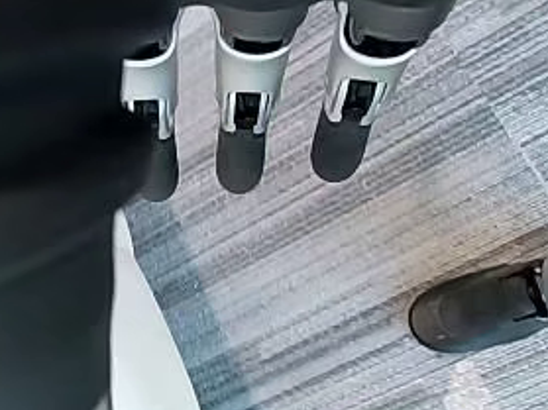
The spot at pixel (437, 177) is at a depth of 61cm.
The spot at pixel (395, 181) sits 61cm from the camera.
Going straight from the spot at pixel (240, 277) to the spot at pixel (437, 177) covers 22cm.
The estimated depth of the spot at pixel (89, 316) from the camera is 6cm.
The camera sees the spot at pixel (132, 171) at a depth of 6cm.
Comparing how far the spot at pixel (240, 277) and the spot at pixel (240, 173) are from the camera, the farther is the spot at pixel (240, 277).
